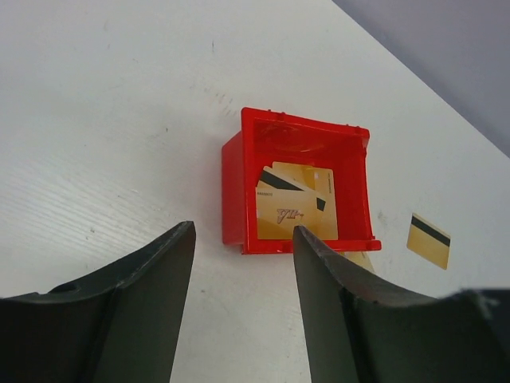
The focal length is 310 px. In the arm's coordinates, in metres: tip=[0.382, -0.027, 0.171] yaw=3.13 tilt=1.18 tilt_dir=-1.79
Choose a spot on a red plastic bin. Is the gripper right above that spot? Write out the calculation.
Red plastic bin: pixel (272, 136)
Going straight down, the gripper lands at: (172, 250)
Offset right in the image: about 0.074 m
Offset up in the image: about 0.107 m
Image right, in the arm's axes = (cos(yaw), sin(yaw)) = (cos(3.13), sin(3.13)) = (-1.000, 0.012)
Image up, in the arm's axes = (-sin(yaw), cos(yaw)) = (-0.012, -1.000)
Move = offset right * image right + offset up * image up = 0.074 * (-1.000, 0.012) + 0.107 * (-0.012, -1.000) = (-0.075, -0.106) m
Target = tip + move = (0.382, -0.027) + (-0.075, -0.106) = (0.307, -0.133) m
Length of the move = sqrt((-0.075)^2 + (-0.106)^2) = 0.130 m
Lined up (within 0.02 m)? 0.130 >= 0.02, so no
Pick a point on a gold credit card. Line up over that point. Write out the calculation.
Gold credit card: pixel (284, 209)
Going straight down, the gripper lands at: (172, 250)
Offset right in the image: about 0.112 m
Offset up in the image: about 0.047 m
Image right, in the arm's axes = (cos(yaw), sin(yaw)) = (cos(3.13), sin(3.13)) = (-1.000, 0.012)
Image up, in the arm's axes = (-sin(yaw), cos(yaw)) = (-0.012, -1.000)
Move = offset right * image right + offset up * image up = 0.112 * (-1.000, 0.012) + 0.047 * (-0.012, -1.000) = (-0.113, -0.046) m
Target = tip + move = (0.382, -0.027) + (-0.113, -0.046) = (0.269, -0.073) m
Length of the move = sqrt((-0.113)^2 + (-0.046)^2) = 0.122 m
Already lined up (within 0.02 m)? 0.122 >= 0.02, so no
